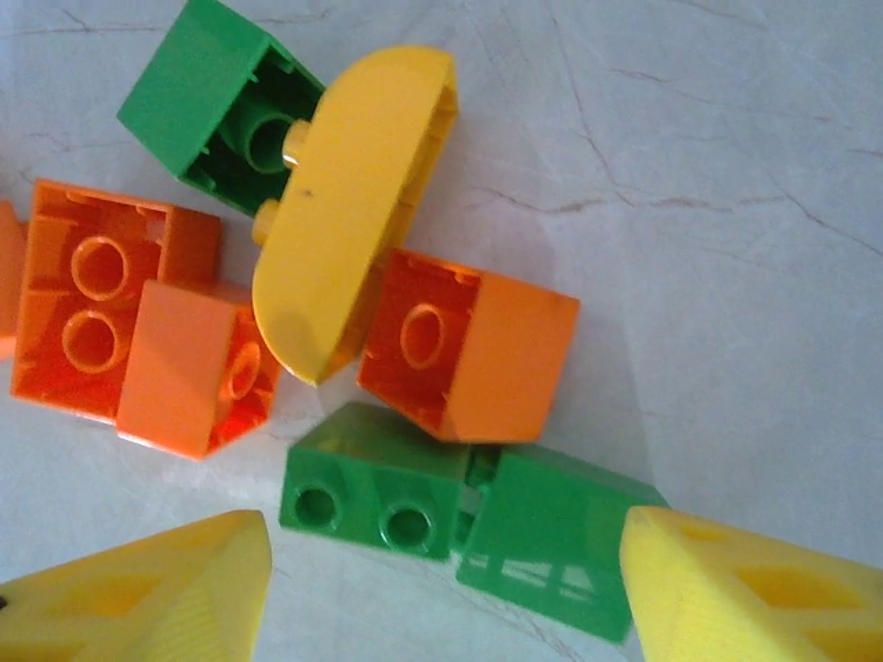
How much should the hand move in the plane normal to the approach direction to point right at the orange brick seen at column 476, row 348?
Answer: Right by 0.006 meters / up by 0.028 meters
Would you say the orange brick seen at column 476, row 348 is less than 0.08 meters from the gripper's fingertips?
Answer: Yes
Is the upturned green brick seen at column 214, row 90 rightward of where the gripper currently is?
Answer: No
